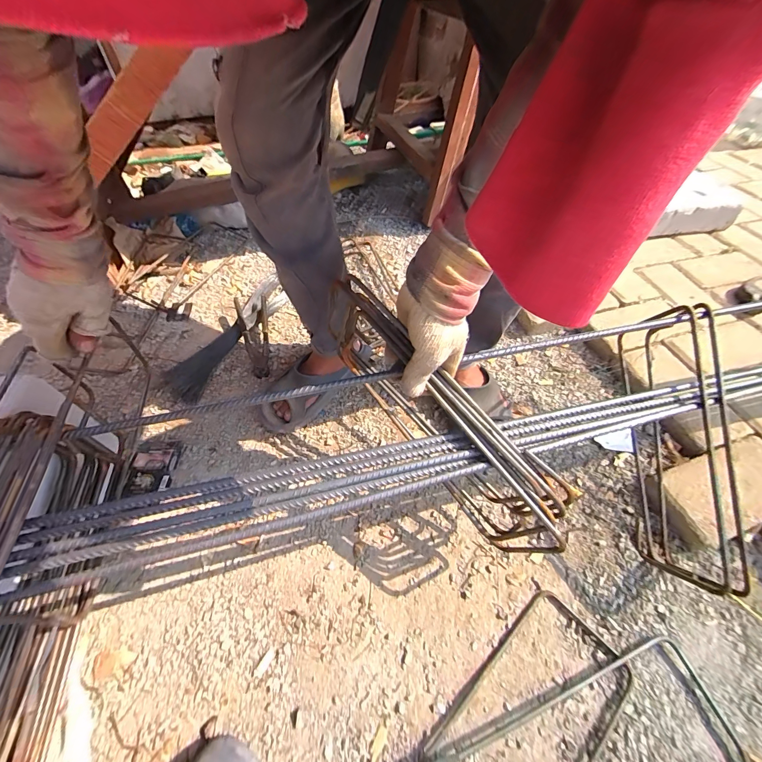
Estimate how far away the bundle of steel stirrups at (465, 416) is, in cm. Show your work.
Edges: (342, 329), (564, 547)
True size ≈ 38.1 cm
Size in the image = √((564 − 342)² + (547 − 329)²) = 311 px
Focal length ≈ 340 px
Distance from the camera = focal length × true size / size in the image = 340 × 38.1 / 311 = 41.7 cm
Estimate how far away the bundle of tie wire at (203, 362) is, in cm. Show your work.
Edges: (162, 386), (244, 325)
True size ≈ 21.8 cm
Size in the image = √((244 − 162)² + (386 − 325)²) = 102 px
Distance from the camera = focal length × true size / size in the image = 340 × 21.8 / 102 = 72.7 cm
